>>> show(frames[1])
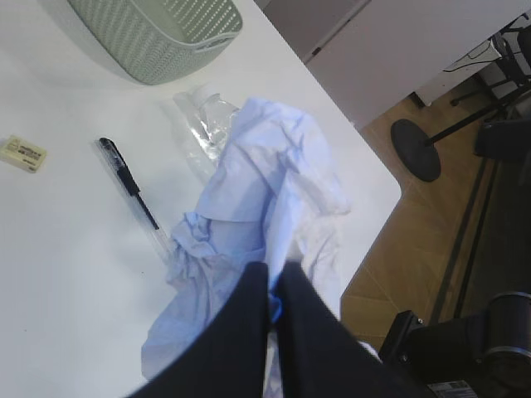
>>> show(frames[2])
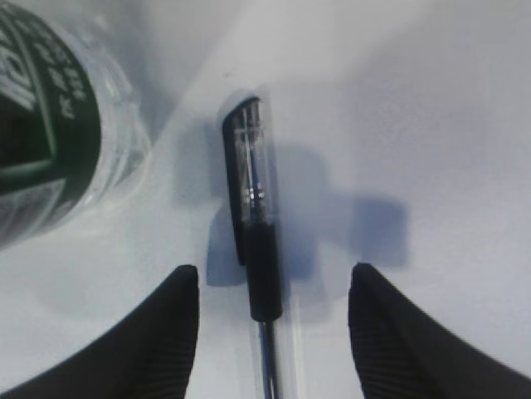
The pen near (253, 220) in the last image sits 122 mm from the camera.
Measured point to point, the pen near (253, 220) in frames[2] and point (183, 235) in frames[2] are 24 mm apart.
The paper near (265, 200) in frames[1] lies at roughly 138 mm from the camera.
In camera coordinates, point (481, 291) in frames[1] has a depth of 2089 mm.
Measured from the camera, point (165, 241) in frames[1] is 423 mm away.
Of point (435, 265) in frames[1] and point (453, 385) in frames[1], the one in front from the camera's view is point (453, 385) in frames[1].
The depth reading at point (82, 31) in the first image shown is 480 mm.
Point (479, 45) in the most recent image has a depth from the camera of 114 mm.
